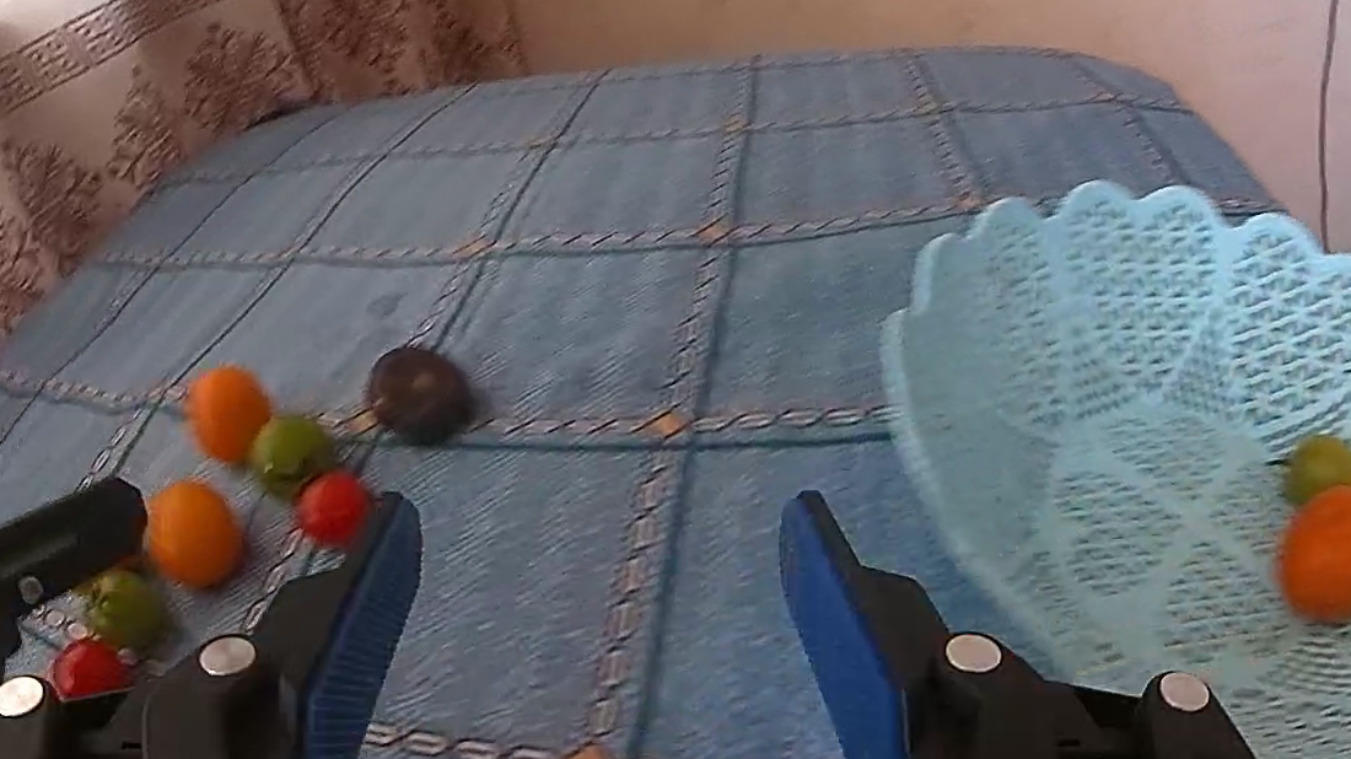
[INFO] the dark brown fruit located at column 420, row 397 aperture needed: 4.3 cm
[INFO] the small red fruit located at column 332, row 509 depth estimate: 24.1 cm
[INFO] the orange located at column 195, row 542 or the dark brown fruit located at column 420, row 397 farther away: the dark brown fruit
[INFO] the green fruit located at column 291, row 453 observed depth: 25.9 cm
